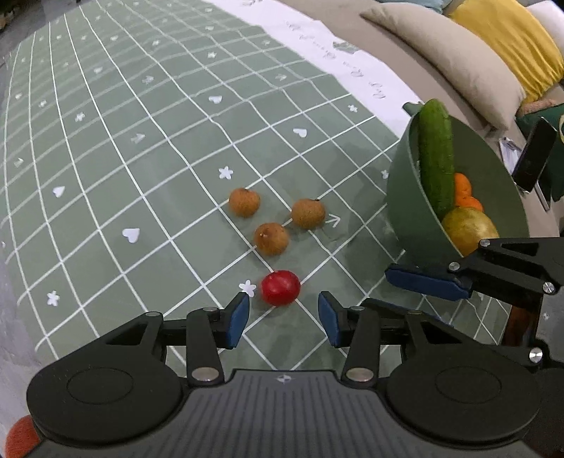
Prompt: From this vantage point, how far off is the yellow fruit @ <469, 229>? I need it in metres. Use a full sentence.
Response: The depth of the yellow fruit @ <469, 229> is 0.176 meters.

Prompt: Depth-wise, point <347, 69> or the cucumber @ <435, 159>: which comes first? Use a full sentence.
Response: Looking at point <347, 69> and the cucumber @ <435, 159>, what sits nearer the lens is the cucumber @ <435, 159>.

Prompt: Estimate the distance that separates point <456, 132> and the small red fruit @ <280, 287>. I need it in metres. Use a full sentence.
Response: The straight-line distance between point <456, 132> and the small red fruit @ <280, 287> is 0.271 meters.

